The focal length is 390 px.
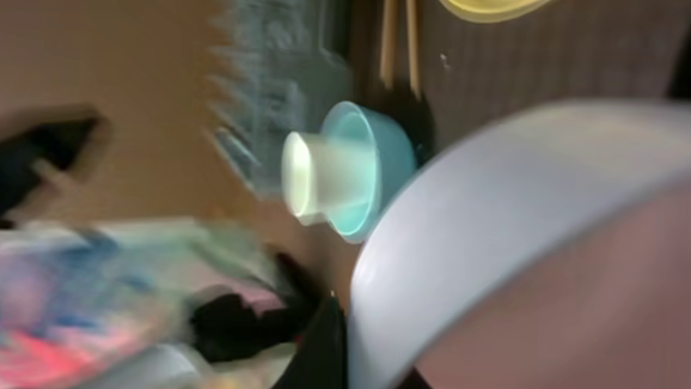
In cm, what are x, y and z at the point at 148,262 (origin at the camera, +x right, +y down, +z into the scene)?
(-49.4, 17.1, 97.1)

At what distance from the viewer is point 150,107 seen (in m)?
0.877

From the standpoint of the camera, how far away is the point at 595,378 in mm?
118

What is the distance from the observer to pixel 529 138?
0.245ft

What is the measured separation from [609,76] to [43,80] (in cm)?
96.6

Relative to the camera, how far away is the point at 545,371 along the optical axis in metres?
0.119

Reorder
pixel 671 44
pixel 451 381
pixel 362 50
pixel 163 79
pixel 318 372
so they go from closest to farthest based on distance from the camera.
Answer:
pixel 318 372 → pixel 451 381 → pixel 671 44 → pixel 362 50 → pixel 163 79

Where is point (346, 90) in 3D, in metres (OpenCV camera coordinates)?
(0.001, -0.122, 0.451)

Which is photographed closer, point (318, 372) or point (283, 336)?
point (318, 372)

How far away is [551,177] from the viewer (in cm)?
6.2

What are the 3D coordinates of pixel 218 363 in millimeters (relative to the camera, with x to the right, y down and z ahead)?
(-154, 204, 471)

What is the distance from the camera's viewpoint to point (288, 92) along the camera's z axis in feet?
1.402

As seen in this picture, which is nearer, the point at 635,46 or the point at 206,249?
the point at 635,46

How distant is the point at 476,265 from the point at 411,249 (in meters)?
0.016

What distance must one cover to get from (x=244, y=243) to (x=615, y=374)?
102.0 centimetres

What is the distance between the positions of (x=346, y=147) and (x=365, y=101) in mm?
94

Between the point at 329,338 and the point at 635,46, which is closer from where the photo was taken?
the point at 329,338

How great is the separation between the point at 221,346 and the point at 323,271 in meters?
0.158

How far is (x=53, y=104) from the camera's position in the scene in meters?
0.792

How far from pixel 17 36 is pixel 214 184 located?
1.594ft

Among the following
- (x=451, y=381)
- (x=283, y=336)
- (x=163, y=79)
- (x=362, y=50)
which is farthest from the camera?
(x=163, y=79)

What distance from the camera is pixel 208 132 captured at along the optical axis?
948mm

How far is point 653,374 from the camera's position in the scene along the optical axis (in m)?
0.115
